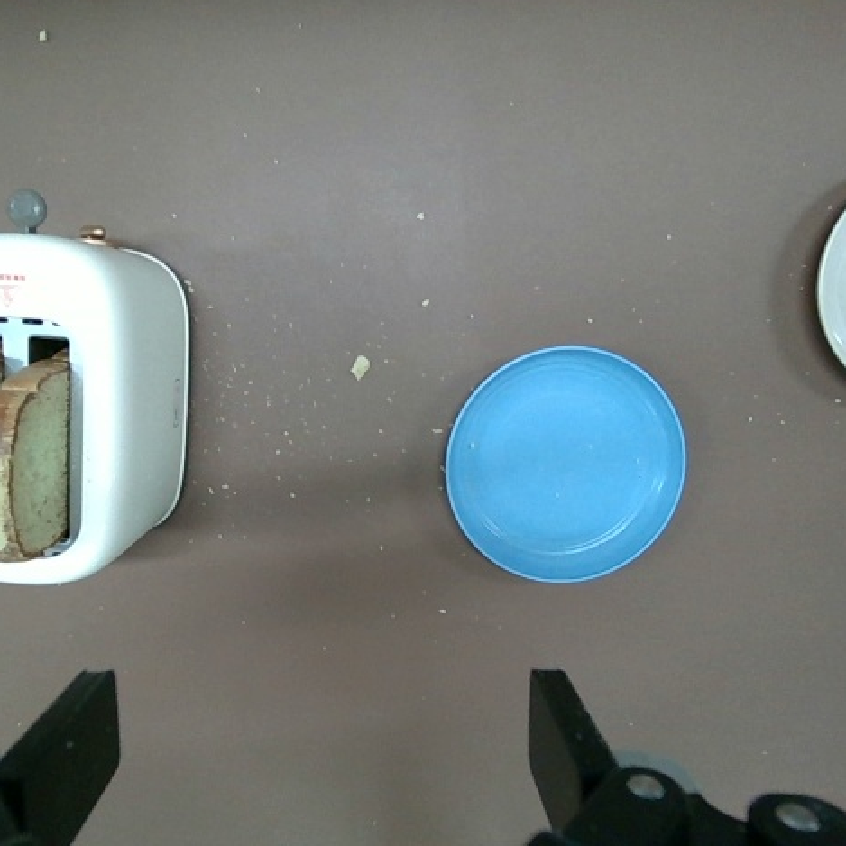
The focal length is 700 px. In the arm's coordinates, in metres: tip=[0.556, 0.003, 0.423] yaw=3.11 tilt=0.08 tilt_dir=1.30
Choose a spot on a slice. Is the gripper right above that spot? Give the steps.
Slice: at (22, 441)
Spot straight below the gripper: (368, 408)
Offset right in the image ≈ -0.180 m
Offset up in the image ≈ 0.019 m (measured parallel to the ground, though from here the point appears below the landing spot)
Image right, in the arm's axes = (cos(yaw), sin(yaw)) = (cos(3.11), sin(3.11)) = (-1.000, 0.032)
Image up, in the arm's axes = (-sin(yaw), cos(yaw)) = (-0.032, -1.000)
Move = offset right * image right + offset up * image up = -0.180 * (-1.000, 0.032) + 0.019 * (-0.032, -1.000) = (0.179, -0.025) m
Target = tip + move = (0.556, 0.003) + (0.179, -0.025) = (0.735, -0.022) m
Distance to move = sqrt(0.179^2 + (-0.025)^2) = 0.181 m
Lined up (within 0.02 m)? 0.181 >= 0.02, so no
